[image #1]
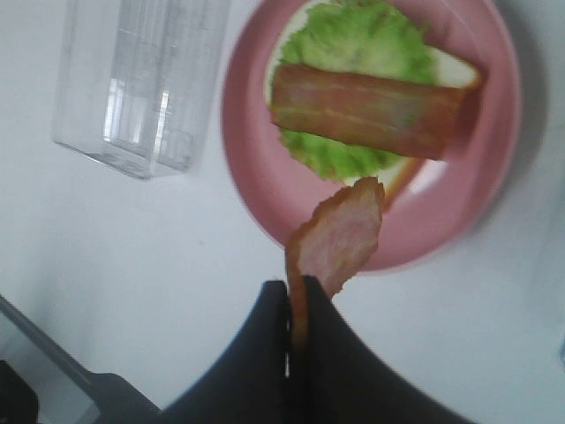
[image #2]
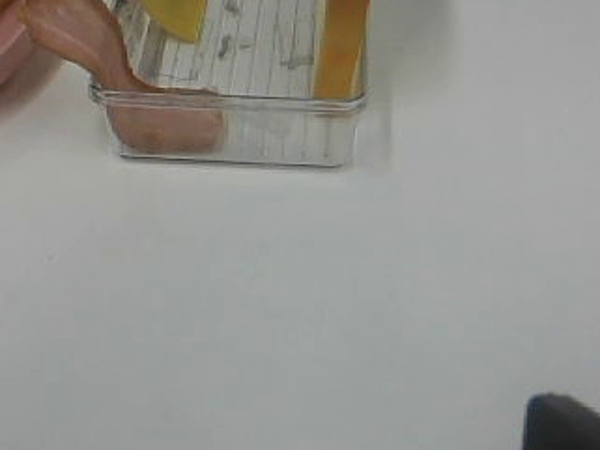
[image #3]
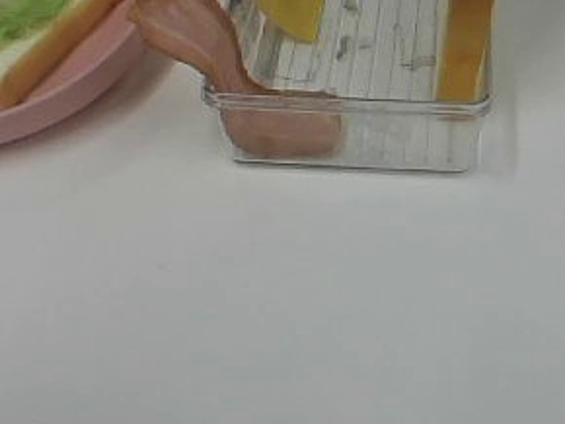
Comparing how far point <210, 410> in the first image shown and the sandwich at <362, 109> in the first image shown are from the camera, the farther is the sandwich at <362, 109> in the first image shown.
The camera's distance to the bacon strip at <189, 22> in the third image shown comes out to 45 cm.
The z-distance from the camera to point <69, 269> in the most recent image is 45 cm.
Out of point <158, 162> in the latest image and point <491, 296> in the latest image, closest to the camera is point <491, 296> in the latest image.
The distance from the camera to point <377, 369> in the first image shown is 7 cm.
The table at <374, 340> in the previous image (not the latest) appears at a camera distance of 41 cm.
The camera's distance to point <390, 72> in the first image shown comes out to 27 cm.
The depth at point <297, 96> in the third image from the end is 30 cm.
